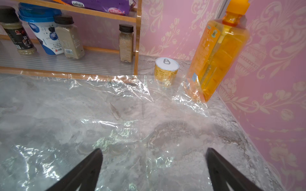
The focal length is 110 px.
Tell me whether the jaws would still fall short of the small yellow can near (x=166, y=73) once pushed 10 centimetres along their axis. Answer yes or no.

Yes

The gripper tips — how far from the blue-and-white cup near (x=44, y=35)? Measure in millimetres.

417 millimetres

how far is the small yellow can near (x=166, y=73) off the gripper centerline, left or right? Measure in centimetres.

Right: 4.0 centimetres

